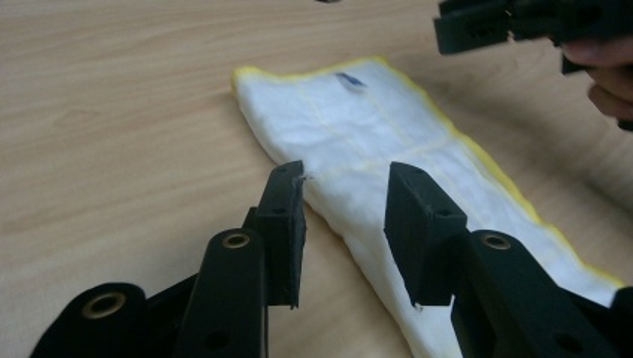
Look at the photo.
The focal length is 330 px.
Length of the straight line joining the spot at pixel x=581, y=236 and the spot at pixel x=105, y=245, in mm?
272 millimetres
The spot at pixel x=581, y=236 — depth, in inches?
8.2 inches
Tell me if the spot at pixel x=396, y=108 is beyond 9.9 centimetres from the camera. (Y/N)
Y
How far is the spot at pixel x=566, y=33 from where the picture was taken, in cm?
15.9 centimetres
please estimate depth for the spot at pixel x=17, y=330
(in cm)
11.7 centimetres
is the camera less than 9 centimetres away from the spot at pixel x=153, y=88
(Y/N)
N
